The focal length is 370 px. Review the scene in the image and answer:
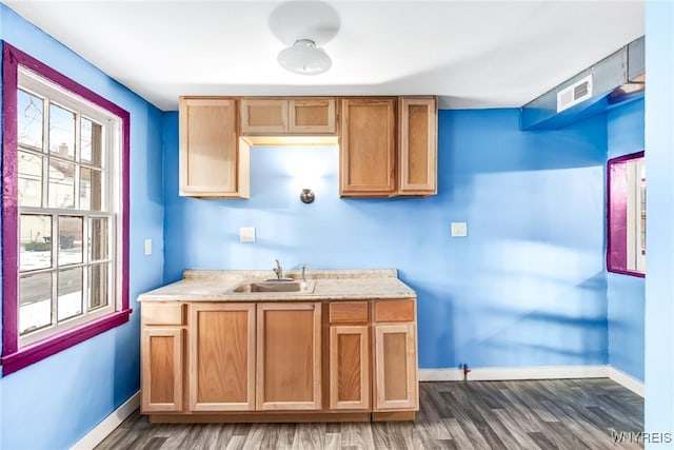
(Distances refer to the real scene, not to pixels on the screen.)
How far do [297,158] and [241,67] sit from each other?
36.8 inches

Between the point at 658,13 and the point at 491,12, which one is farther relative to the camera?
the point at 491,12

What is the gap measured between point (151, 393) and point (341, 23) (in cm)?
244

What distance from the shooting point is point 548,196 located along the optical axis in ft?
10.1

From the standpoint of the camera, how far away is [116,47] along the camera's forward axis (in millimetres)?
1994

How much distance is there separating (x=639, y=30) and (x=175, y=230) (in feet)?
10.7

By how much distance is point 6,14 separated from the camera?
5.32 feet

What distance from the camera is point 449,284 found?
3.09m

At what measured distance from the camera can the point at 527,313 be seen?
3.08 m

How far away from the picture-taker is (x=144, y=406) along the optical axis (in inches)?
92.4

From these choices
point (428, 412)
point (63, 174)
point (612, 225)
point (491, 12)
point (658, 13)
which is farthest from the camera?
point (612, 225)

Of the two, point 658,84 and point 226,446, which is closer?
point 658,84

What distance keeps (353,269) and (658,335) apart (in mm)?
2435

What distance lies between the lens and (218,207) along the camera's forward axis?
3.06 m

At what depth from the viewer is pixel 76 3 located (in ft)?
5.28

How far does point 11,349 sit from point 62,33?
1518 mm

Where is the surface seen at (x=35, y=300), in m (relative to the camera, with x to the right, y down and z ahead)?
(-1.52, 0.38, 1.85)

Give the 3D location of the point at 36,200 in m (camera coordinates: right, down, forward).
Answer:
(-1.49, -0.12, 1.83)

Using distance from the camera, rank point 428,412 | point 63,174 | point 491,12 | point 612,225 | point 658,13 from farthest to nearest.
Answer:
point 612,225 → point 428,412 → point 63,174 → point 491,12 → point 658,13

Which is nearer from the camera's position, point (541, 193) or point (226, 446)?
point (226, 446)

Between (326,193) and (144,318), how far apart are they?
63.0 inches

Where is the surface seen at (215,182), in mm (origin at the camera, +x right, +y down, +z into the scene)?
(-889, -308, 2699)

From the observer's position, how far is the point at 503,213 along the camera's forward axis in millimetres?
3094
